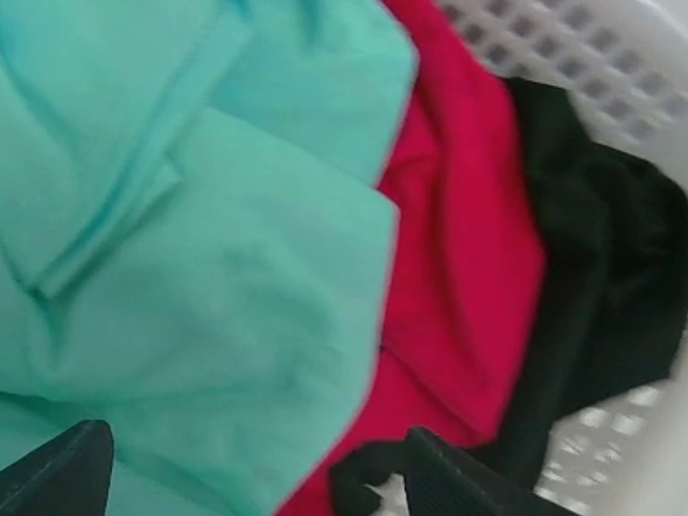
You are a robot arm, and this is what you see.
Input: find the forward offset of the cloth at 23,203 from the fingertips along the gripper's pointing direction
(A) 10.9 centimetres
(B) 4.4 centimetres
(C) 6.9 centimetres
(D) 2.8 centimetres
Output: C
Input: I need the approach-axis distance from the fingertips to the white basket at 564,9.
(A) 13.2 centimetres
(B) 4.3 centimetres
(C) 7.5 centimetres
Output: A
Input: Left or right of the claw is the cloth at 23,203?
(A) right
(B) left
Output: B
